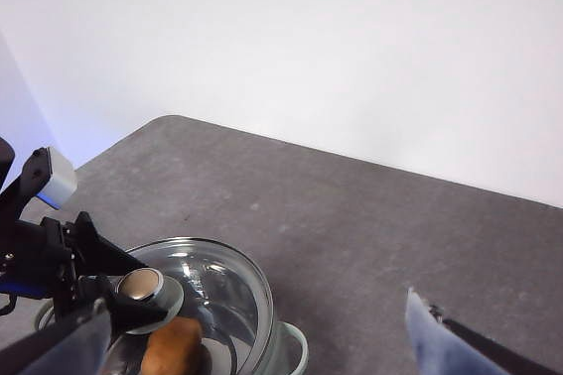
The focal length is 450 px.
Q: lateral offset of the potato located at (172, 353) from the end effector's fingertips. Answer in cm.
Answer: left: 9 centimeters
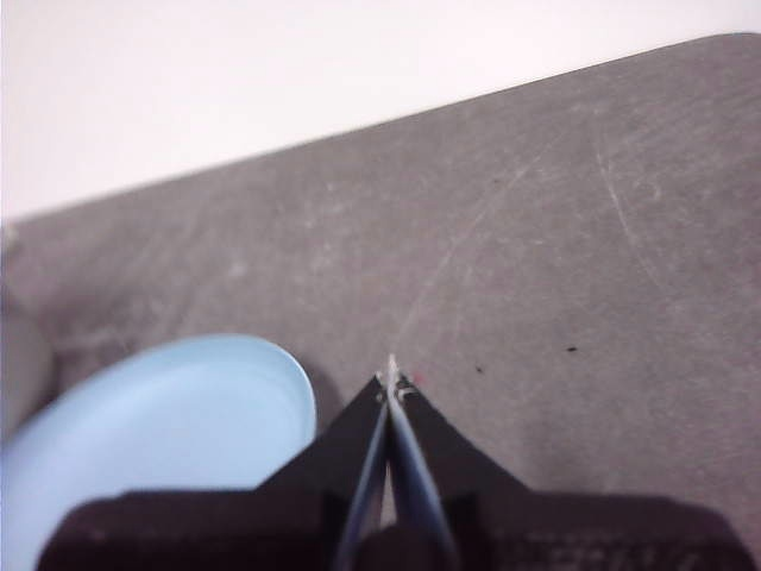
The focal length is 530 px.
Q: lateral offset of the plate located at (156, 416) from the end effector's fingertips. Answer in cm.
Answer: left: 15 centimeters
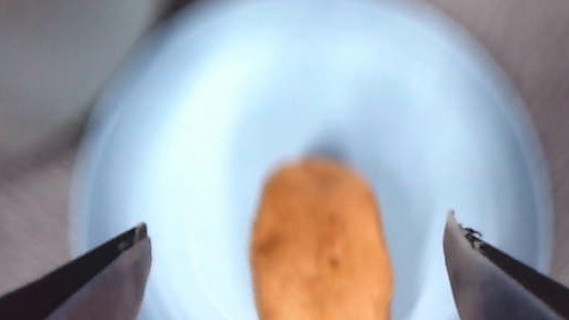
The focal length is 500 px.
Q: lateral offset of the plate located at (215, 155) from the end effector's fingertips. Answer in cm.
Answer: left: 4 centimeters
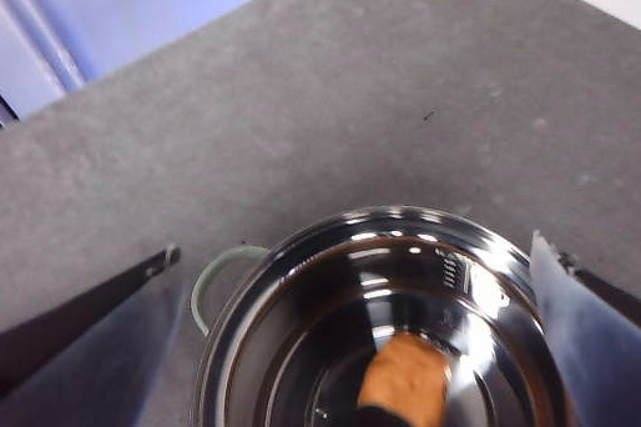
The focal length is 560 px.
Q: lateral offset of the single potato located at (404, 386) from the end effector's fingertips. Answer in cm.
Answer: right: 3 centimeters
